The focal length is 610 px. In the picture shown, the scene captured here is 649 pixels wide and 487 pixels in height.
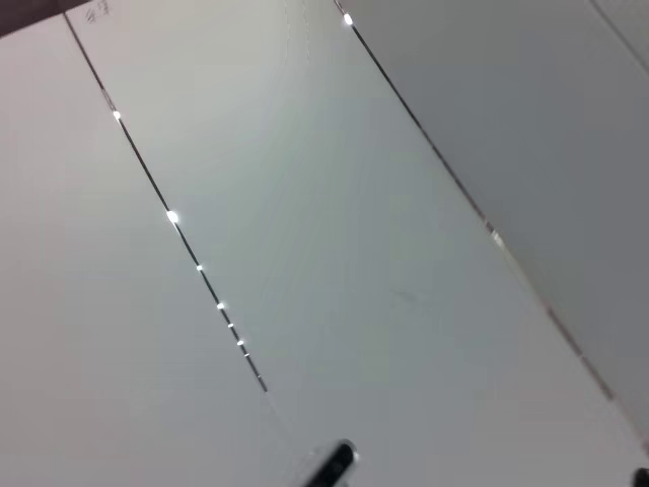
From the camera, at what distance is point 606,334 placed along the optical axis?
0.821 metres

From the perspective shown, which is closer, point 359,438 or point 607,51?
point 607,51

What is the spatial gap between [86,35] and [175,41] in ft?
0.425

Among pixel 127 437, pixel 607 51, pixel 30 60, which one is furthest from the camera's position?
pixel 30 60

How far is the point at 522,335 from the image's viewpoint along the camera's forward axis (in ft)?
2.921

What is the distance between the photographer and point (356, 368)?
0.840 metres

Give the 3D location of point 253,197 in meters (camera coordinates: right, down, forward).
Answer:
(-0.113, -0.069, 0.885)

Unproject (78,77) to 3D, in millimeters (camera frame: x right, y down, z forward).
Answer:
(-367, -243, 901)

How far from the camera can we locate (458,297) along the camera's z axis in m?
0.891

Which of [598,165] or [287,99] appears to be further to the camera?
[287,99]

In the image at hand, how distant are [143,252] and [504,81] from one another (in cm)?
52.4

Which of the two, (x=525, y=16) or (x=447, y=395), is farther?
(x=447, y=395)

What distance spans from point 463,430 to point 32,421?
1.815 feet

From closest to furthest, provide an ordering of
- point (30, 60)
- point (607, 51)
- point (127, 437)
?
point (607, 51) < point (127, 437) < point (30, 60)

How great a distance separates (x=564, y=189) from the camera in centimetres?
76.9

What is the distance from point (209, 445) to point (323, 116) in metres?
0.496

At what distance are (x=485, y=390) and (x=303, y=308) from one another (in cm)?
27.7

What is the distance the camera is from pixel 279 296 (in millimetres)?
852

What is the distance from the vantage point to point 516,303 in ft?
2.959

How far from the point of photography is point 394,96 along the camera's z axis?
37.74 inches

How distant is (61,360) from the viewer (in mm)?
790

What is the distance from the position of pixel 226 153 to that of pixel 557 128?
1.484 feet

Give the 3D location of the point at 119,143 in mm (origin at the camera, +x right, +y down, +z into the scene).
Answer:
(-302, -145, 881)
